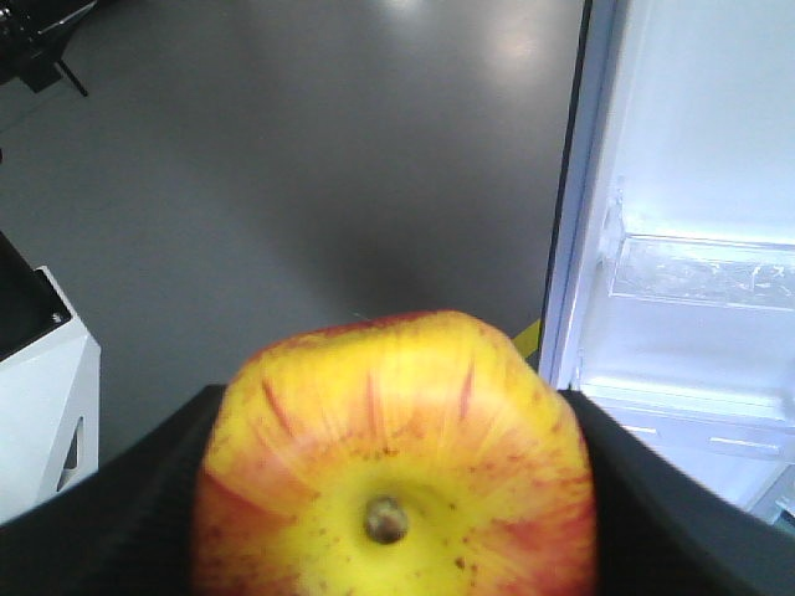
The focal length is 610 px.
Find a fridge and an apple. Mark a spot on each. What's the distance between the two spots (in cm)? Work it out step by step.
Fridge: pixel (680, 236), depth ≈ 52.4 cm
Apple: pixel (390, 456), depth ≈ 8.8 cm
Gap in the image plane ≈ 24.7 cm
Depth gap = 52.4 - 8.8 = 43.6 cm
Distance = √(gap in the image plane² + depth gap²) = √(24.7² + 43.6²) = 50.1 cm
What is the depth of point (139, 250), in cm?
170.5
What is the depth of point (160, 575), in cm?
7.9
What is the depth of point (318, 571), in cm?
8.5
